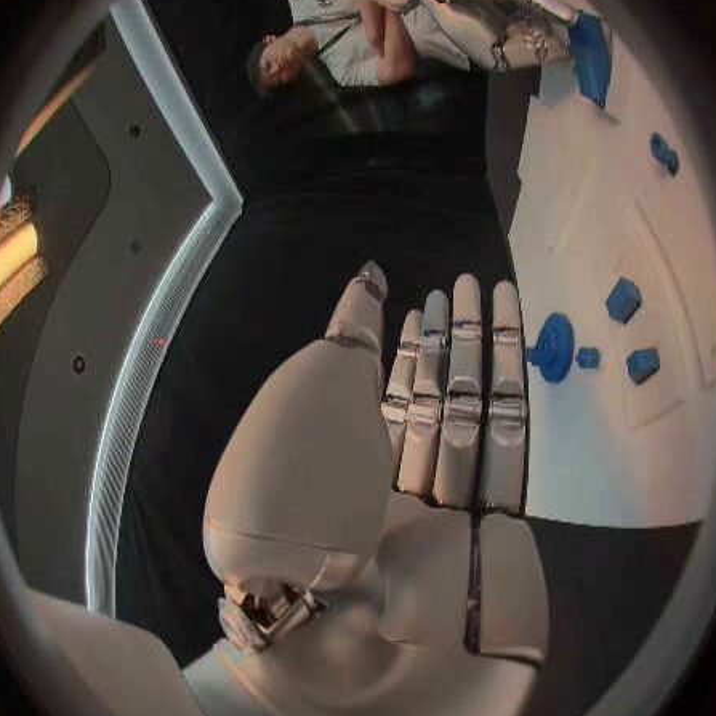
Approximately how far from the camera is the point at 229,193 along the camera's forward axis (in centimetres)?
120.5

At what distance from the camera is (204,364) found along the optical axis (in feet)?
2.829

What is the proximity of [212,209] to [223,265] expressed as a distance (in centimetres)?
40.1

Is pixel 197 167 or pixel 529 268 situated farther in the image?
pixel 197 167

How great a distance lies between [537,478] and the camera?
19.3cm

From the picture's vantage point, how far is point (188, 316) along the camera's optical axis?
3.443ft

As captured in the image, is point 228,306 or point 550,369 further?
point 228,306

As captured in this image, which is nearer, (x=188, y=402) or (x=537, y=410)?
(x=537, y=410)

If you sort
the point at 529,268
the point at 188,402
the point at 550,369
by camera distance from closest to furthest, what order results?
1. the point at 550,369
2. the point at 529,268
3. the point at 188,402

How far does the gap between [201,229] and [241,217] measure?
0.293 meters

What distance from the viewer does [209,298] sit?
1.032m

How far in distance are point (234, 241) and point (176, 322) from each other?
544 millimetres

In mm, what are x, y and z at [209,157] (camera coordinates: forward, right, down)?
(1031, -1005, -1093)

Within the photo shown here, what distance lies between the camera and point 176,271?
40.31 inches

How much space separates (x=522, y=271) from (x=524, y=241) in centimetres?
4.0

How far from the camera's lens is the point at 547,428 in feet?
0.629

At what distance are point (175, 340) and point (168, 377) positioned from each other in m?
0.196

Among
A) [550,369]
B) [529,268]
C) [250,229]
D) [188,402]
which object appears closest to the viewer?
[550,369]

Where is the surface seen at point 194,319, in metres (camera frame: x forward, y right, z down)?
(1.013, -0.915, -0.176)

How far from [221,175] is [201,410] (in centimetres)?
127.6

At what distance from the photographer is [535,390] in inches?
9.22

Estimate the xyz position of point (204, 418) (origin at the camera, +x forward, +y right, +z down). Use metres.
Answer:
(0.757, -0.637, 0.200)

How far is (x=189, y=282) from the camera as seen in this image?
109.1 cm
